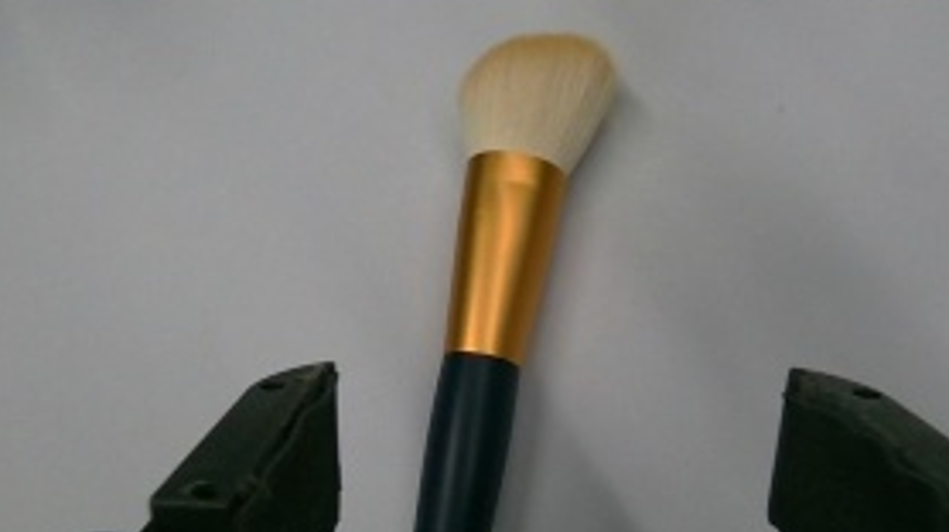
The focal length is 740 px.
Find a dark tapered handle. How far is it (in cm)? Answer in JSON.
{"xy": [465, 448], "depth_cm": 14.9}
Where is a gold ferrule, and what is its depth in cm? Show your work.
Position in the image: (513, 202)
Endpoints: (488, 351), (521, 153)
Apparent span = √((521 − 488)² + (351 − 153)²) = 201 px
Real span ≈ 4.4 cm
Depth = focal length × real span ÷ apparent span = 740 × 4.4 ÷ 201 = 16.2 cm
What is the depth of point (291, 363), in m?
0.172
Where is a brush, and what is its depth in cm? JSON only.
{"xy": [537, 90], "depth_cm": 16.1}
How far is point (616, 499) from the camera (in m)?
0.156
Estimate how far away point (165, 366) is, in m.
0.176
